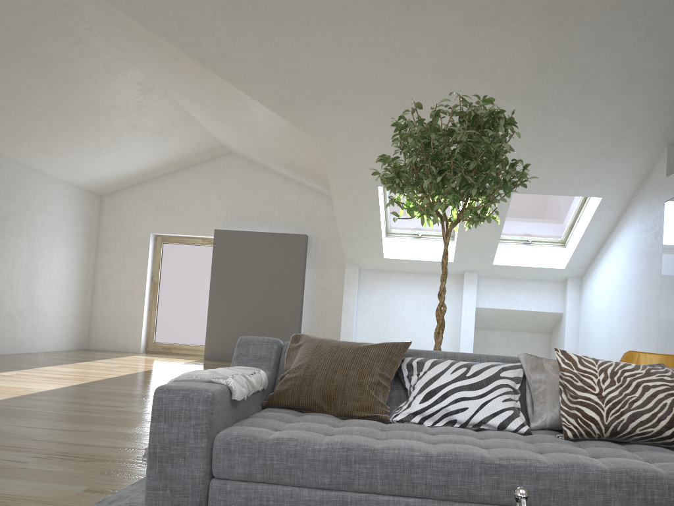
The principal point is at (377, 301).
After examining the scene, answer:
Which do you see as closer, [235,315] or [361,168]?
[361,168]

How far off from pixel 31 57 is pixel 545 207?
20.9 ft

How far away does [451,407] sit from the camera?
225 centimetres

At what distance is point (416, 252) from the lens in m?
8.84

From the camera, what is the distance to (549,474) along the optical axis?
69.3 inches

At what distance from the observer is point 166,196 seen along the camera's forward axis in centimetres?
1049

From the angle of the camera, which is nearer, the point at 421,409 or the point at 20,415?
the point at 421,409

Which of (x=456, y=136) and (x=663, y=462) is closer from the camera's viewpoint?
(x=663, y=462)

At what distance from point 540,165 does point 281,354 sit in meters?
4.79

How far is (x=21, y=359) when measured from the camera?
7837 millimetres

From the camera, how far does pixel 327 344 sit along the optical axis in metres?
2.51

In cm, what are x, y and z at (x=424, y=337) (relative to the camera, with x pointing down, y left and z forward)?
(57, -73, 916)

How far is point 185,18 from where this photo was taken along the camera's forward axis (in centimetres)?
514

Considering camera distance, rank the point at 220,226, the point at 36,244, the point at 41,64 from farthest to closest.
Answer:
the point at 220,226, the point at 36,244, the point at 41,64

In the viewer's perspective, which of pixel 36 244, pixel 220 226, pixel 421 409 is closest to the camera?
pixel 421 409

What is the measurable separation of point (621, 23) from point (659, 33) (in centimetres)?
35

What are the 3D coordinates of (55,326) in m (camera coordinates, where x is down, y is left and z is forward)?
(0.41, 5.24, 9.52)

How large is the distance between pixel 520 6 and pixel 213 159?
23.1ft

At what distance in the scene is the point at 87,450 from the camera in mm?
3147

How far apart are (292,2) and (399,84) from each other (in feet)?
4.07

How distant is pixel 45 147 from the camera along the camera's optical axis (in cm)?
824

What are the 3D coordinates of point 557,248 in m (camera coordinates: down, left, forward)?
(-0.78, -2.67, 8.68)

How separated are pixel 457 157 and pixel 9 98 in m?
6.48
